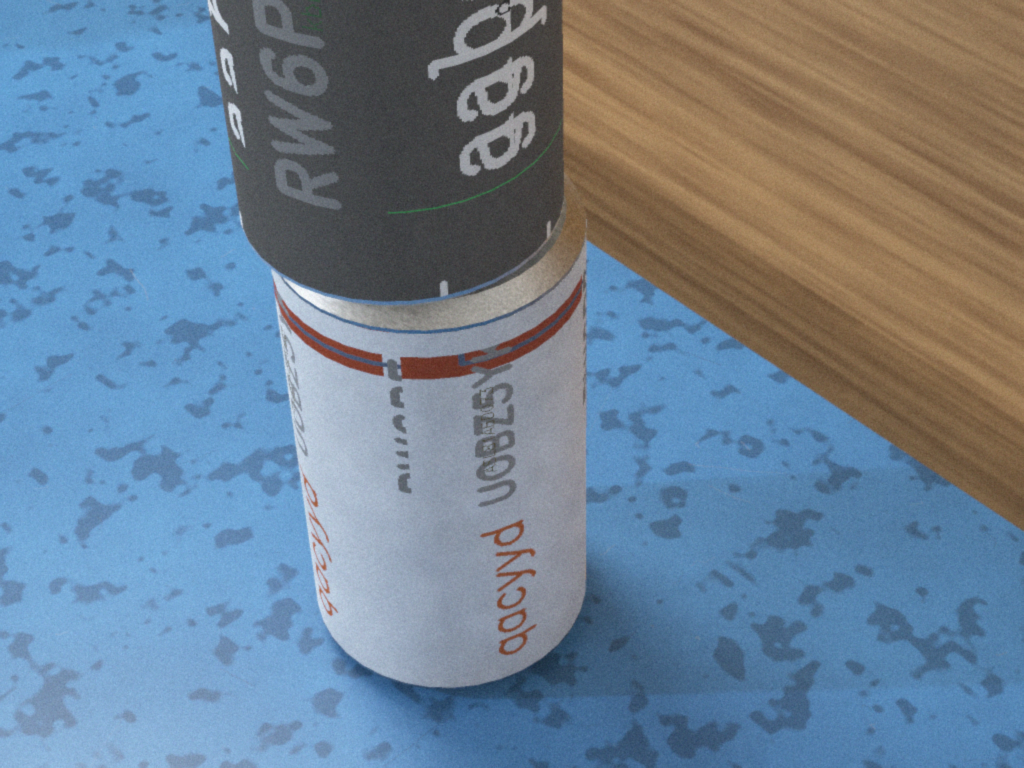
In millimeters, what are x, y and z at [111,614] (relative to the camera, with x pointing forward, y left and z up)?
(498, 99, -57)

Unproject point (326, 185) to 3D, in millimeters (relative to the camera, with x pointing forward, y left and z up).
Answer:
(370, 34, 36)

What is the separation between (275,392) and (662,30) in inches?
6.57

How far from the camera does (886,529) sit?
0.51 metres

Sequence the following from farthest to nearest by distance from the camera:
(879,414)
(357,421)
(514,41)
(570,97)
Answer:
1. (570,97)
2. (879,414)
3. (357,421)
4. (514,41)

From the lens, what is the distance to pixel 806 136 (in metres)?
0.59

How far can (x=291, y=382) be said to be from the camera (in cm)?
43.2

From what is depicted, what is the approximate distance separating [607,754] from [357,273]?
14.3cm

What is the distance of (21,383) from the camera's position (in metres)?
0.56

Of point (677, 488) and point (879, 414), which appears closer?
point (677, 488)

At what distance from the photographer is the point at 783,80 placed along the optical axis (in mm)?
582

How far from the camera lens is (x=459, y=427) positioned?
16.29 inches

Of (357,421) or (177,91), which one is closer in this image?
(357,421)

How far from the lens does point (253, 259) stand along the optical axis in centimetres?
59.4

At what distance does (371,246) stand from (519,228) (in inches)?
1.18

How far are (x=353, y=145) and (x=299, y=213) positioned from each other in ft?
0.07

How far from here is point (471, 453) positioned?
16.53 inches

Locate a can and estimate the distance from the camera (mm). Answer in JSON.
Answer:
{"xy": [447, 467], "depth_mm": 421}
